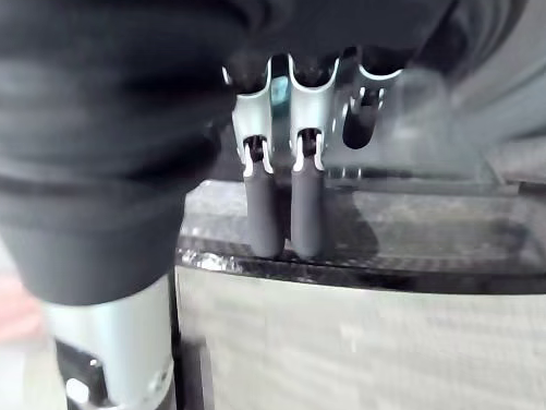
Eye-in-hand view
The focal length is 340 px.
What's the distance from my viewpoint to point (47,268) in mm?
67 mm.
What's the distance from my viewpoint to point (89,263) in mm?
67 mm.
What's the distance from my viewpoint to point (496,253) in mm?
140 mm.
